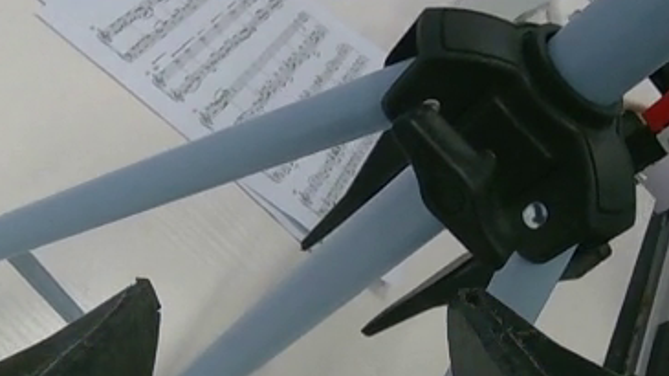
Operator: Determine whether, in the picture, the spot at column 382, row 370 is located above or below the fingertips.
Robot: Below.
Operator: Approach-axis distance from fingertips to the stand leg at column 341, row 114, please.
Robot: ~1.6 in.
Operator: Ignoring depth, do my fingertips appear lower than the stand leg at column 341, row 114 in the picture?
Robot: Yes.
